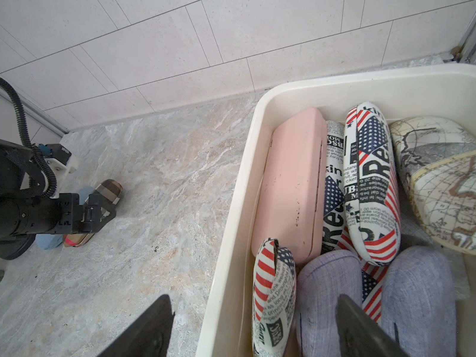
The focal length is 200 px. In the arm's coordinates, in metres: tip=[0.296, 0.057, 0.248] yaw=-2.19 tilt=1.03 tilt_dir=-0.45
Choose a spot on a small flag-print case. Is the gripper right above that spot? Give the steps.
Small flag-print case: at (274, 293)
Spot straight below the gripper: (264, 307)
Offset right in the image ≈ 0.006 m
Offset up in the image ≈ 0.007 m
Image right, in the arm's axes = (cos(yaw), sin(yaw)) = (cos(-2.19), sin(-2.19)) = (-0.580, -0.814)
Image up, in the arm's axes = (-sin(yaw), cos(yaw)) = (0.814, -0.580)
Move = offset right · image right + offset up · image up = 0.006 · (-0.580, -0.814) + 0.007 · (0.814, -0.580) = (0.002, -0.009) m
Goal = tip + move = (0.296, 0.057) + (0.002, -0.009) = (0.298, 0.048) m
Length of the move = √(0.002² + (-0.009)²) = 0.009 m
Lined up (within 0.02 m)? 0.009 < 0.02, so yes
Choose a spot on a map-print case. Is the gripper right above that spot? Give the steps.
Map-print case: at (462, 185)
Spot straight below the gripper: (264, 307)
Offset right in the image ≈ 0.146 m
Offset up in the image ≈ 0.077 m
Image right, in the arm's axes = (cos(yaw), sin(yaw)) = (cos(-2.19), sin(-2.19)) = (-0.580, -0.814)
Image up, in the arm's axes = (-sin(yaw), cos(yaw)) = (0.814, -0.580)
Move = offset right · image right + offset up · image up = 0.146 · (-0.580, -0.814) + 0.077 · (0.814, -0.580) = (-0.022, -0.164) m
Goal = tip + move = (0.296, 0.057) + (-0.022, -0.164) = (0.274, -0.107) m
Length of the move = √((-0.022)² + (-0.164)²) = 0.165 m
Lined up (within 0.02 m)? 0.165 ≥ 0.02, so no
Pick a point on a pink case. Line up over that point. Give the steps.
Pink case: at (289, 185)
Spot straight below the gripper: (264, 307)
Offset right in the image ≈ 0.018 m
Offset up in the image ≈ 0.102 m
Image right, in the arm's axes = (cos(yaw), sin(yaw)) = (cos(-2.19), sin(-2.19)) = (-0.580, -0.814)
Image up, in the arm's axes = (-sin(yaw), cos(yaw)) = (0.814, -0.580)
Move = offset right · image right + offset up · image up = 0.018 · (-0.580, -0.814) + 0.102 · (0.814, -0.580) = (0.073, -0.074) m
Goal = tip + move = (0.296, 0.057) + (0.073, -0.074) = (0.369, -0.017) m
Length of the move = √(0.073² + (-0.074)²) = 0.104 m
Lined up before moving (within 0.02 m)? 0.104 ≥ 0.02, so no
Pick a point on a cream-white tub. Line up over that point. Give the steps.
Cream-white tub: at (242, 185)
Spot straight below the gripper: (264, 307)
Offset right in the image ≈ -0.028 m
Offset up in the image ≈ 0.104 m
Image right, in the arm's axes = (cos(yaw), sin(yaw)) = (cos(-2.19), sin(-2.19)) = (-0.580, -0.814)
Image up, in the arm's axes = (-sin(yaw), cos(yaw)) = (0.814, -0.580)
Move = offset right · image right + offset up · image up = -0.028 · (-0.580, -0.814) + 0.104 · (0.814, -0.580) = (0.101, -0.038) m
Goal = tip + move = (0.296, 0.057) + (0.101, -0.038) = (0.397, 0.019) m
Length of the move = √(0.101² + (-0.038)²) = 0.108 m
Lined up before moving (within 0.02 m)? 0.108 ≥ 0.02, so no
